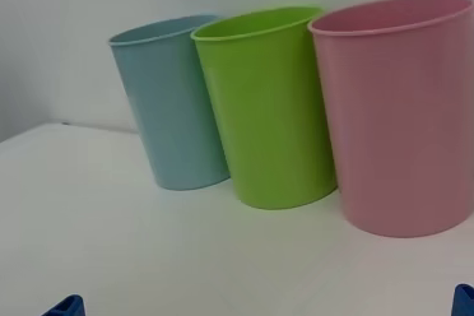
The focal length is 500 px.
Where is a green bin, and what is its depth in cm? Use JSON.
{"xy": [264, 87], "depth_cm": 53.1}
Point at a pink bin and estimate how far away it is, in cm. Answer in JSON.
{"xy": [398, 96], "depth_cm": 43.4}
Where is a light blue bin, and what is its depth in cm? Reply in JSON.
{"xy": [162, 75], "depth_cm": 62.2}
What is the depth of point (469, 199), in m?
0.519
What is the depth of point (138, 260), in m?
0.577
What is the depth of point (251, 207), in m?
0.636
